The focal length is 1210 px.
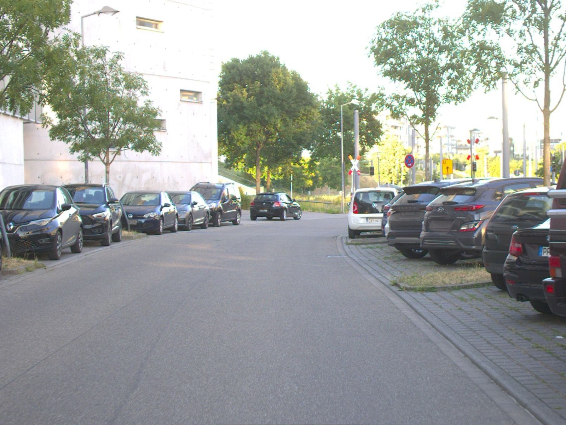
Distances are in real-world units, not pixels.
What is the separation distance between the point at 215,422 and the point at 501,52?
12368 mm

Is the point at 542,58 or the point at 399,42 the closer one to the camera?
the point at 542,58

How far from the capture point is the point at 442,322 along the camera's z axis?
44.1ft

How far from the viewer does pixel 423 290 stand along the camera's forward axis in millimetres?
17243

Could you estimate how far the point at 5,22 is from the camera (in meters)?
20.7

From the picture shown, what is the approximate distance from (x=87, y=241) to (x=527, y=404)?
19895 millimetres

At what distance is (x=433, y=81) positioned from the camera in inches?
1325

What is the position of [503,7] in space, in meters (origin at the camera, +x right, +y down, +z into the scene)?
(3.54, -3.26, 19.38)

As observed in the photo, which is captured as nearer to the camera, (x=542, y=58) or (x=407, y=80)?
(x=542, y=58)

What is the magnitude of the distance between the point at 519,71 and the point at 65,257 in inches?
423

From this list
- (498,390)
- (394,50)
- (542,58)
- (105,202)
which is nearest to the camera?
(498,390)

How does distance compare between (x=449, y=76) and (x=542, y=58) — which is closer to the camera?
(x=542, y=58)

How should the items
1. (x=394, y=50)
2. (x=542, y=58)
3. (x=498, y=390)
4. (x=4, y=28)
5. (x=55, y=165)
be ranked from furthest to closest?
(x=55, y=165) → (x=394, y=50) → (x=4, y=28) → (x=542, y=58) → (x=498, y=390)

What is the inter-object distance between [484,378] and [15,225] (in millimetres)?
14686

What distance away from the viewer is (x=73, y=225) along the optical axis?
25.4m

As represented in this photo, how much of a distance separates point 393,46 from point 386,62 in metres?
0.56

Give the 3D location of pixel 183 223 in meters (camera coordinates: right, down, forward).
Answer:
(-3.47, 0.38, 42.39)

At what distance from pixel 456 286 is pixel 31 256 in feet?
30.3

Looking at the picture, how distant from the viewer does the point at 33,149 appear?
45.6 meters

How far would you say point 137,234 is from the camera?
35.7 m

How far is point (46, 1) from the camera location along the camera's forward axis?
21065 mm

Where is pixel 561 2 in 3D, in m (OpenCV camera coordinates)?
(4.58, -3.42, 19.86)

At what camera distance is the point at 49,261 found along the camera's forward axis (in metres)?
22.5
